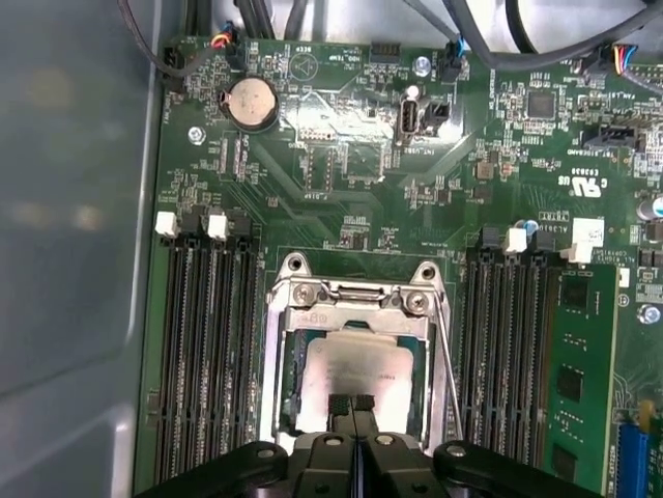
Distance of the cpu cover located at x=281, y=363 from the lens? roughly 17.1cm
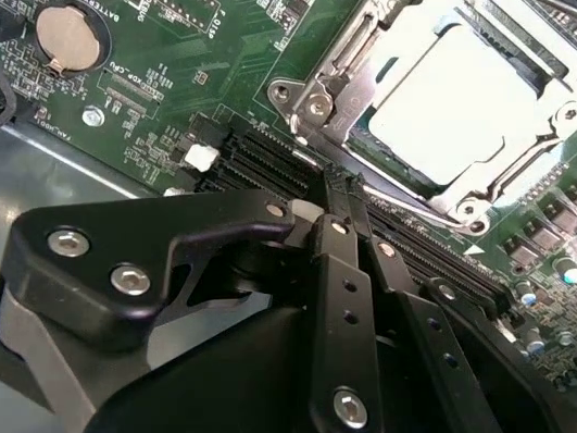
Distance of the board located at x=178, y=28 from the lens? roughly 14.1cm
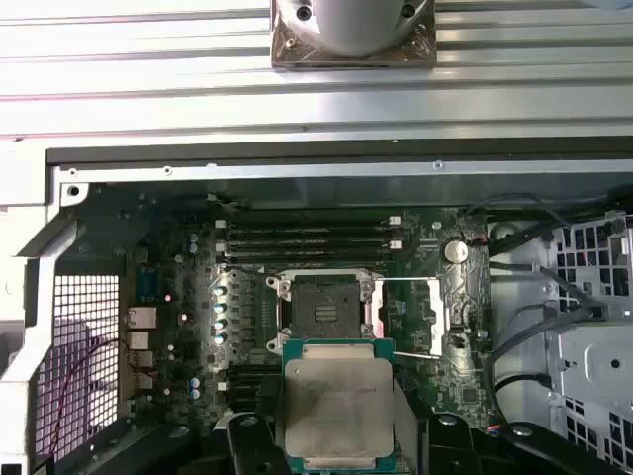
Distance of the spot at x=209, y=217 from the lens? roughly 34.9cm
